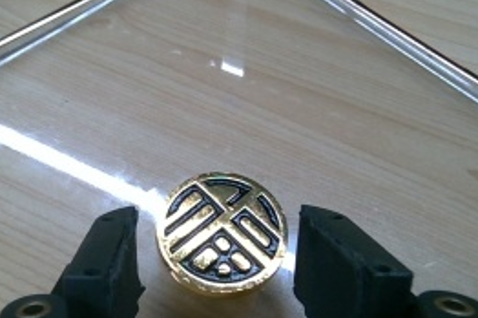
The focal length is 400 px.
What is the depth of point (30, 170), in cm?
13.9
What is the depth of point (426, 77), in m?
0.161
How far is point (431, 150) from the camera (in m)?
0.145
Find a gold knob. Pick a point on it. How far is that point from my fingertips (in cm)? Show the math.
Where the fingertips would meet: pixel (214, 231), depth ≈ 11.2 cm
Gold knob: pixel (221, 233), depth ≈ 9.2 cm
Ahead = object depth − fingertip depth = 9.2 − 11.2 = -2.0 cm
Right of the fingertips ≈ 0.0 cm
Down from the fingertips ≈ -0.1 cm
Straight-line distance = √(ahead² + right² + down²) = √((-2.0)² + 0.0² + (-0.1)²) = 2.0 cm
